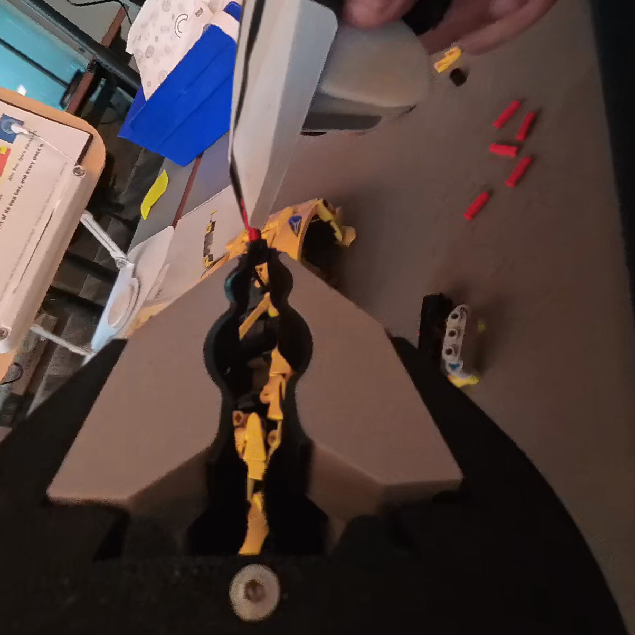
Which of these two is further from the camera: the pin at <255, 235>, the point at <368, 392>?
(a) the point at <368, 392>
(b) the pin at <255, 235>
(b) the pin at <255, 235>
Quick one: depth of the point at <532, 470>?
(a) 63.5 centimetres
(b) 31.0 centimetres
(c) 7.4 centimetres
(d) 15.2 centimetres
(c) 7.4 centimetres
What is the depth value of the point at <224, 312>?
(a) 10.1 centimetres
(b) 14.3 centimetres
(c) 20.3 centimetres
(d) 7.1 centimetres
(a) 10.1 centimetres
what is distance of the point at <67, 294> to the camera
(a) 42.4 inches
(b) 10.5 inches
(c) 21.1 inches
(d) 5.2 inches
(a) 42.4 inches
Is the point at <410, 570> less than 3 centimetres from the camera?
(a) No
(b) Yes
(a) No
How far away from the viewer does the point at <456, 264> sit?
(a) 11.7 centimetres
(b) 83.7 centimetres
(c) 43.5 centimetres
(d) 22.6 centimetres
(d) 22.6 centimetres
